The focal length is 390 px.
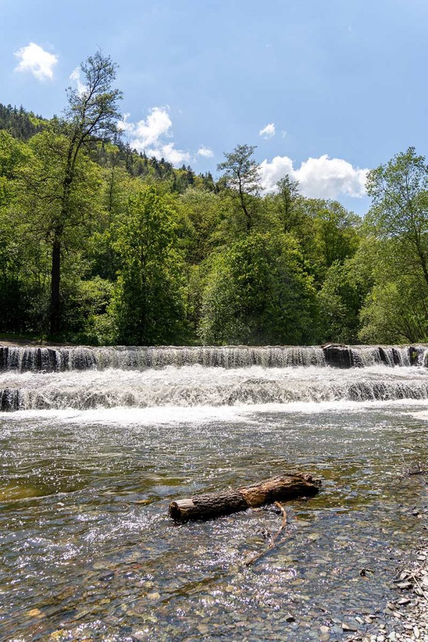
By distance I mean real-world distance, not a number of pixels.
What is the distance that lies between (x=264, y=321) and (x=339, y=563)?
80.2 ft

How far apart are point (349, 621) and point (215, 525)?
72.2 inches

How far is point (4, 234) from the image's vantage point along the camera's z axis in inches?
1025

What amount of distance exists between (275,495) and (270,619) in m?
2.20

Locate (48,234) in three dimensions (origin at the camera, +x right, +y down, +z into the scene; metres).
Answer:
(-10.20, -5.34, 24.02)

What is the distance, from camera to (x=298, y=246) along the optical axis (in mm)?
33156

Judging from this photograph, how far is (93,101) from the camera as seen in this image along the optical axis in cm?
2475

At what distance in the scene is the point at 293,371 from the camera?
17.9 metres

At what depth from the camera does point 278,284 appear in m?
28.0

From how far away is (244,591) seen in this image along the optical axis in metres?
3.11

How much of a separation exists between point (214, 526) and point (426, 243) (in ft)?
90.3

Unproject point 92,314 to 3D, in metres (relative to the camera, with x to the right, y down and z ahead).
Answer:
(-8.38, -0.46, 26.91)

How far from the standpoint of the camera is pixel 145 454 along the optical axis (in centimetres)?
715

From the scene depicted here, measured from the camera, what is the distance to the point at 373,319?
96.7 ft

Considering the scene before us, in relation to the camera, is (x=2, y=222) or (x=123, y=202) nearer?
(x=2, y=222)

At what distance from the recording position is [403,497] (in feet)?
16.1

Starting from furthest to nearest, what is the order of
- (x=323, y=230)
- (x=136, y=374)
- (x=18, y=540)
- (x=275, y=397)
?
(x=323, y=230) > (x=136, y=374) > (x=275, y=397) > (x=18, y=540)

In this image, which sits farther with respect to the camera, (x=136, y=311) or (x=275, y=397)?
(x=136, y=311)

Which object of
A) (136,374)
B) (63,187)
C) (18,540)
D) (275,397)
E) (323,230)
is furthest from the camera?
(323,230)

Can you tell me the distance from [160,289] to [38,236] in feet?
26.5

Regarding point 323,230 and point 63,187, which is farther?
point 323,230

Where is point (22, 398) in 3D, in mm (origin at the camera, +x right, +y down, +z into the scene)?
(-6187, 2489, 12562)

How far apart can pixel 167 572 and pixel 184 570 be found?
148 mm
